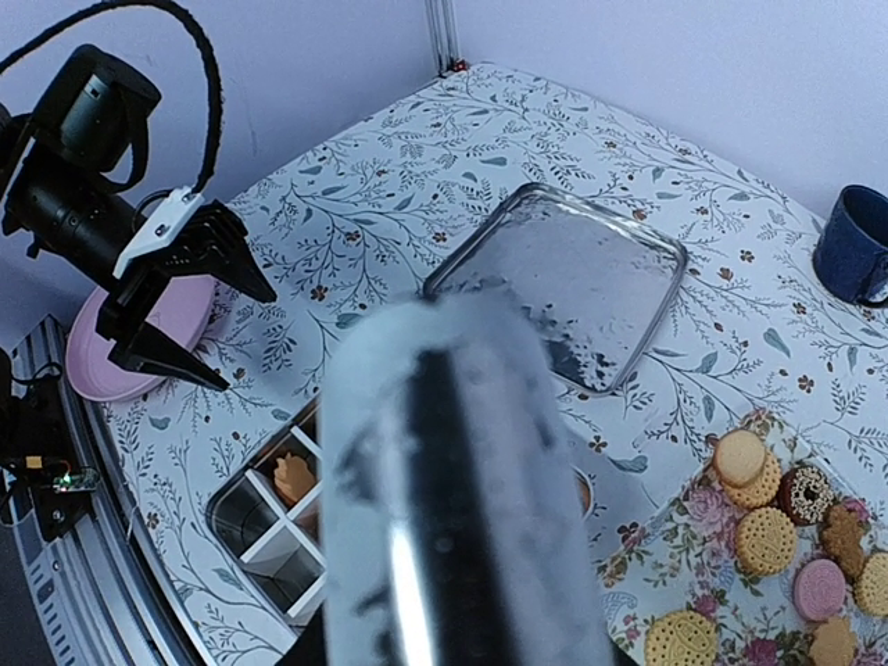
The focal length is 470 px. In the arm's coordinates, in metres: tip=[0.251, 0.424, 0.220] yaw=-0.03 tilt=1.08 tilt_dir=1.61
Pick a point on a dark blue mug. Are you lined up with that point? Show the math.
Dark blue mug: pixel (852, 246)
Spot straight below the gripper: (494, 609)
Error right in the picture ≈ 0.344 m
Error up in the picture ≈ 0.223 m
Picture right, in the arm's axes = (cos(yaw), sin(yaw)) = (cos(-0.03), sin(-0.03)) = (1.000, -0.030)
Picture up, in the arm's axes = (-sin(yaw), cos(yaw)) = (0.030, 1.000)
Move = error right × picture right + error up × picture up = 0.344 × (1.000, -0.030) + 0.223 × (0.030, 1.000) = (0.351, 0.213) m
New position = tip + move = (0.251, 0.424) + (0.351, 0.213) = (0.602, 0.637) m
Distance to move = √(0.351² + 0.213²) = 0.411 m
Lined up (within 0.02 m)? 0.411 ≥ 0.02, so no
